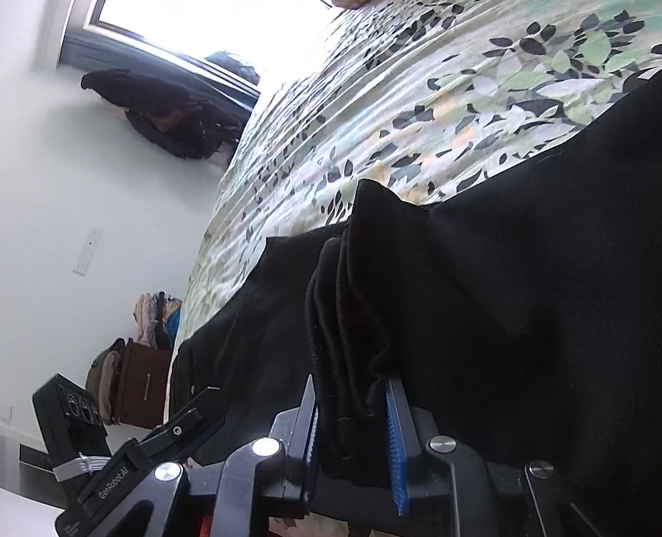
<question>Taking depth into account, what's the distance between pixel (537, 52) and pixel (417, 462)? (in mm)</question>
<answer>319 mm.</answer>
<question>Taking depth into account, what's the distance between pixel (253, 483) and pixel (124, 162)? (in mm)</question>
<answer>2663 mm.</answer>
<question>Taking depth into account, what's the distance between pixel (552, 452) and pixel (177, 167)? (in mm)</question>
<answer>2765 mm.</answer>
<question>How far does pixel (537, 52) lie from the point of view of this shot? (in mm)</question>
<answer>198 mm.</answer>
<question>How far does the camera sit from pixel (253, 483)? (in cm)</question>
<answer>5.8 cm.</answer>
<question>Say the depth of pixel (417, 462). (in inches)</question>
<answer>2.5 in.</answer>
